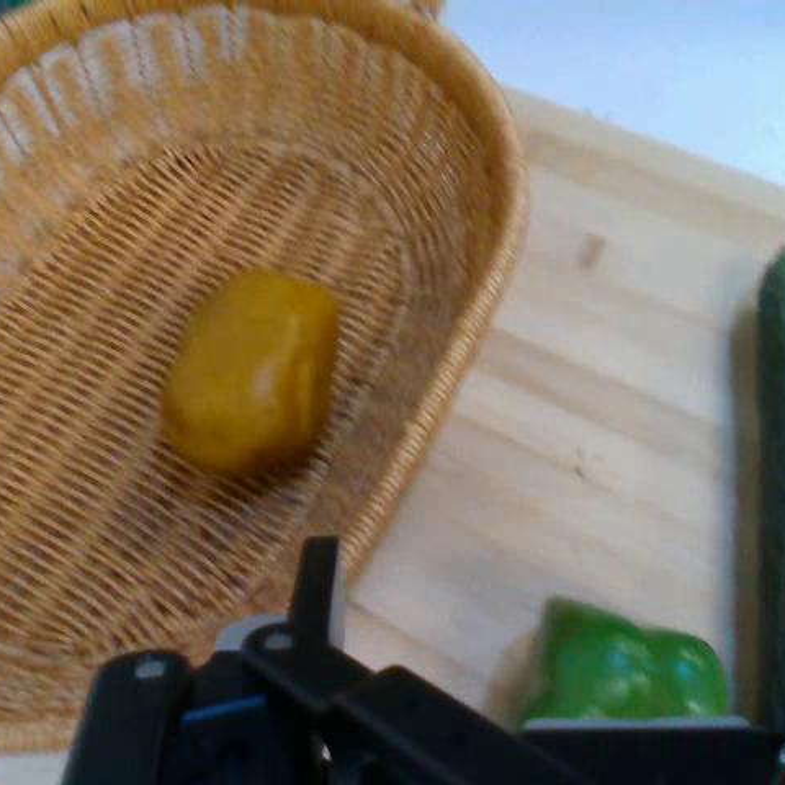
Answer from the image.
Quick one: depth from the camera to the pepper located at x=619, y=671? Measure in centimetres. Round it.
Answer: 32 cm
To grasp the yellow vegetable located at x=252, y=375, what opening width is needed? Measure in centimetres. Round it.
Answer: 6 cm
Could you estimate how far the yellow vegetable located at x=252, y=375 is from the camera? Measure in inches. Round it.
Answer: 14 in
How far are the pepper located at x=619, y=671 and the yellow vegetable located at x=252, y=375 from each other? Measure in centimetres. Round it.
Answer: 16 cm
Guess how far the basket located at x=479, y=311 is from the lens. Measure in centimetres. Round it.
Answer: 35 cm
